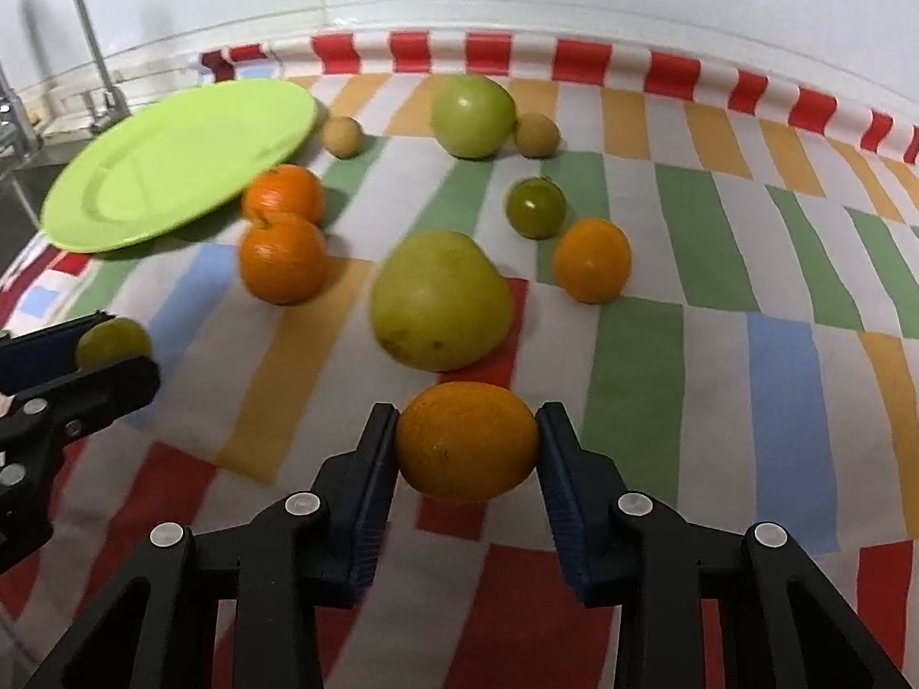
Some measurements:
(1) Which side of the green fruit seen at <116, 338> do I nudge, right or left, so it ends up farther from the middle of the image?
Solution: right
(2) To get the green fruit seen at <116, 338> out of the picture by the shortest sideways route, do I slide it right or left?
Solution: left
